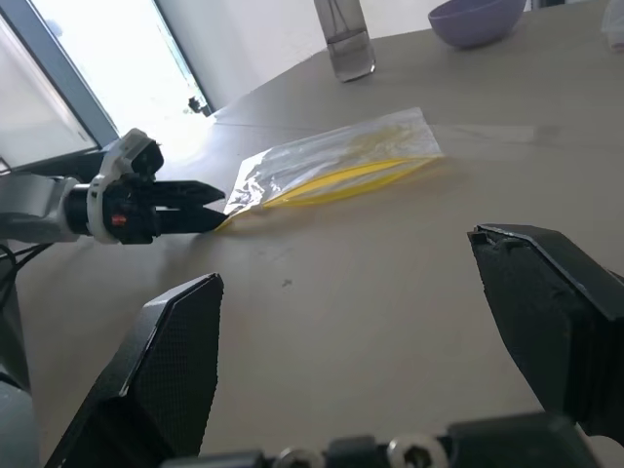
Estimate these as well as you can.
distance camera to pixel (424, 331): 20.8 centimetres
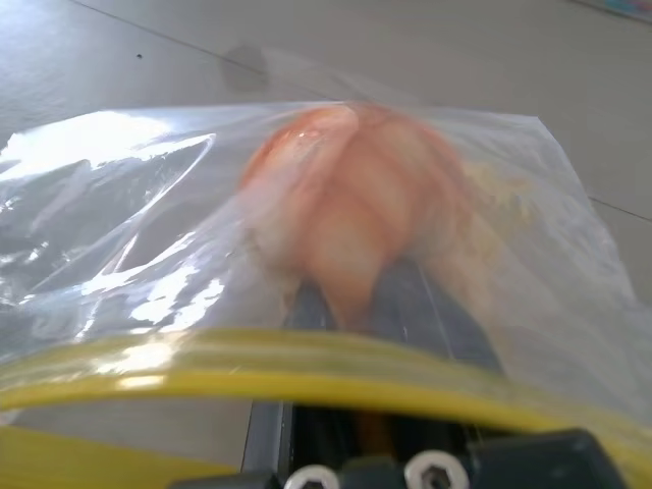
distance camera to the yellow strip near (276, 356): 7.9 centimetres
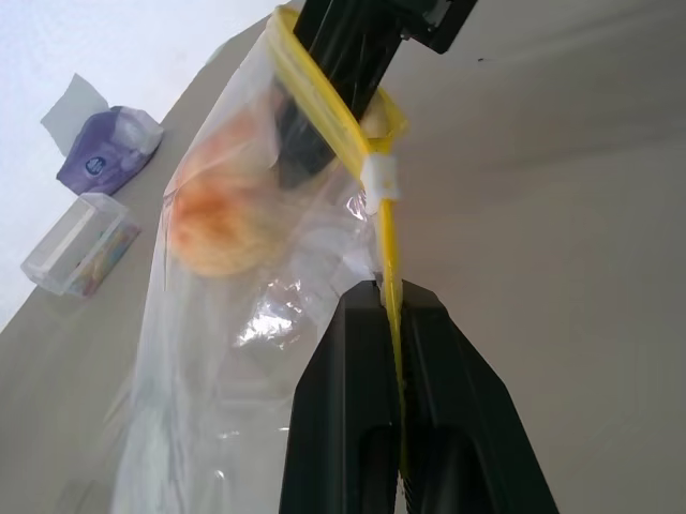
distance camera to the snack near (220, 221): 15.4 centimetres
